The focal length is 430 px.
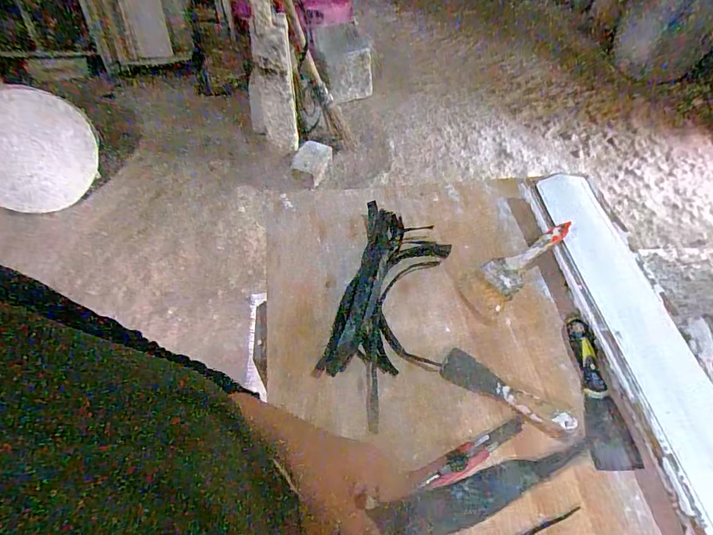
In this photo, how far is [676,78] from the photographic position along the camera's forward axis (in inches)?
84.82

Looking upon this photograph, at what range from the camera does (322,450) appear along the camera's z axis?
357 millimetres

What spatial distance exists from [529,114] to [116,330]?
7.445 ft

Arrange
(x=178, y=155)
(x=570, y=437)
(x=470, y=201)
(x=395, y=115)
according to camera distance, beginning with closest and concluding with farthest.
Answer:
(x=570, y=437), (x=470, y=201), (x=178, y=155), (x=395, y=115)

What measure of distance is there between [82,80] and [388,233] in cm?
214.3

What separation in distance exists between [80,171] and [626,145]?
2413mm

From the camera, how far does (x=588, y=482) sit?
0.493 m

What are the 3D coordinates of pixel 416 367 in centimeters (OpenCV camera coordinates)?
(8.0, 13.5, 57.0)

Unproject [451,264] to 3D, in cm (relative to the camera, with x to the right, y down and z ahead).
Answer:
(14.8, -0.5, 66.5)

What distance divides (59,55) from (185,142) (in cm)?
77.1

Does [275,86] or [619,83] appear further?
[619,83]

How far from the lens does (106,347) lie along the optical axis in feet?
1.069

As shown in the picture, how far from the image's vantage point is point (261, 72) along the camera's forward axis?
161.4 centimetres

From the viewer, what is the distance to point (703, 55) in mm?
2091

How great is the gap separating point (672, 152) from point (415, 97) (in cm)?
123.6

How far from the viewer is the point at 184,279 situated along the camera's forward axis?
1.592 meters

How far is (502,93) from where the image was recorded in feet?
7.263

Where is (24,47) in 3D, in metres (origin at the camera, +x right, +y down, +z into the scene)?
(-1.588, -1.050, 2.033)

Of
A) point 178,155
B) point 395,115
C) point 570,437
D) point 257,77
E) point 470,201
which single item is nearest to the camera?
point 570,437

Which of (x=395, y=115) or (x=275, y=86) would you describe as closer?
(x=275, y=86)

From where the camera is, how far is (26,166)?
1.682m

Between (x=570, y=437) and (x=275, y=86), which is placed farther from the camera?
(x=275, y=86)

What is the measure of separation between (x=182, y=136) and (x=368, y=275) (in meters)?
1.752
